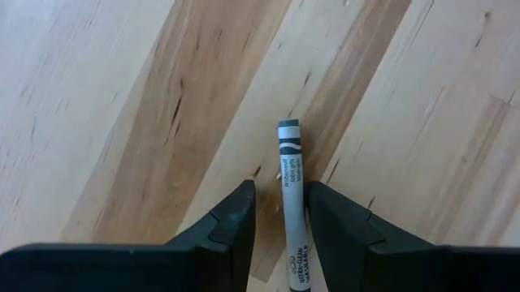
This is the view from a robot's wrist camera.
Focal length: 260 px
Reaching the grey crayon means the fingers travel 0.2 centimetres right, 0.6 centimetres up and 0.5 centimetres back.
